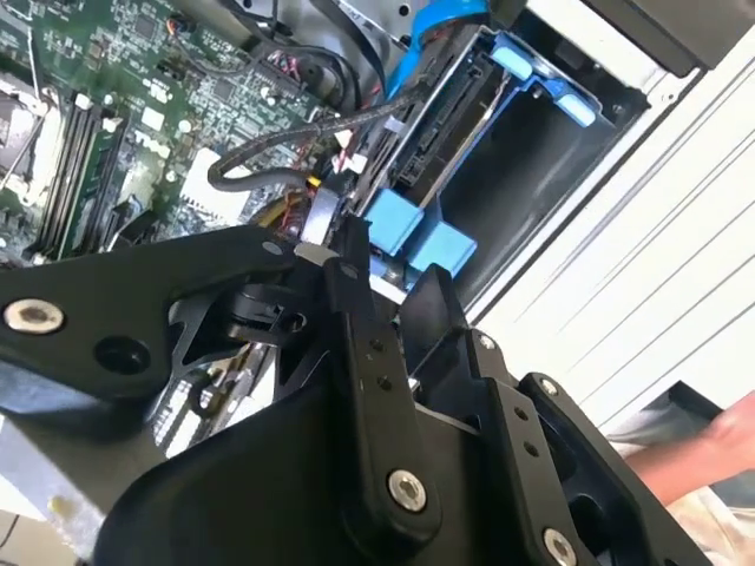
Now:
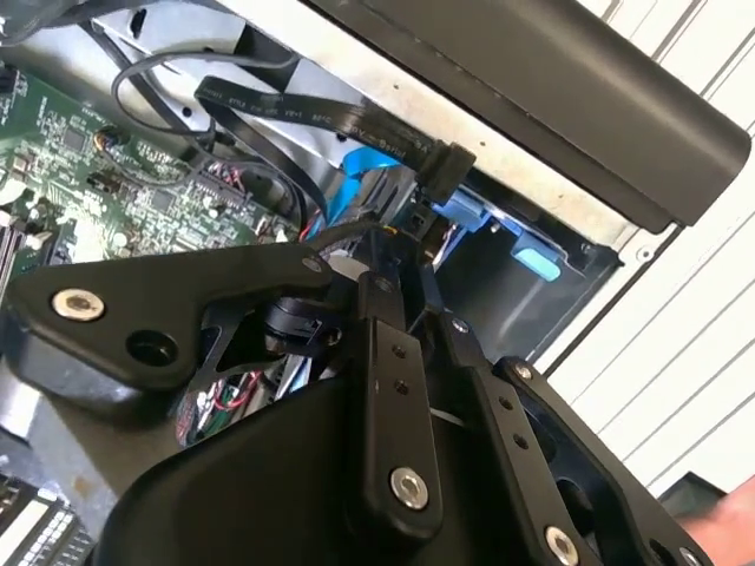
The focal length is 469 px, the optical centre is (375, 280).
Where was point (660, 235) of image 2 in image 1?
[684, 79]
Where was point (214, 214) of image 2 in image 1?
[271, 102]
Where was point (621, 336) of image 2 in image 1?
[639, 237]
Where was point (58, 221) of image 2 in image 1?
[129, 107]
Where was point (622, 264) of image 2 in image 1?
[649, 106]
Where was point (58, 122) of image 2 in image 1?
[130, 9]
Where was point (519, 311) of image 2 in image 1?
[553, 172]
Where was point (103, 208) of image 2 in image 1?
[169, 96]
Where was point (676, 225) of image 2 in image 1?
[699, 70]
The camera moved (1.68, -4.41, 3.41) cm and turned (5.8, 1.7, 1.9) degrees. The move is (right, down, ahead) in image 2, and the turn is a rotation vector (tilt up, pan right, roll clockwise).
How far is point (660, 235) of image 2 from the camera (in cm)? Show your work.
In image 1: (684, 79)
Lens distortion: small
Without the rotation = (684, 79) rotated by (-5.8, -1.7, -1.9) degrees = (648, 127)
Parallax in y = 127 - 235 = -108 px
Pixels from centre = 127 - 280 = -153 px
Depth = (focal length × move down - pixels from centre × move ahead) / parallax = (469 × (-4.41) - (-153) × 3.41) / (-108) = (-2068.29 - (-521.73)) / (-108) = -1546.56 / (-108) = 14.3 cm
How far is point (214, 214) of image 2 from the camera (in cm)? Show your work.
In image 1: (271, 102)
Lens distortion: small
Without the rotation = (271, 102) rotated by (-5.8, -1.7, -1.9) degrees = (255, 157)
Parallax in y = 157 - 214 = -57 px
Pixels from centre = 157 - 280 = -123 px
Depth = (focal length × move down - pixels from centre × move ahead) / parallax = (469 × (-4.41) - (-123) × 3.41) / (-57) = (-2068.29 - (-419.43)) / (-57) = -1648.86 / (-57) = 28.9 cm
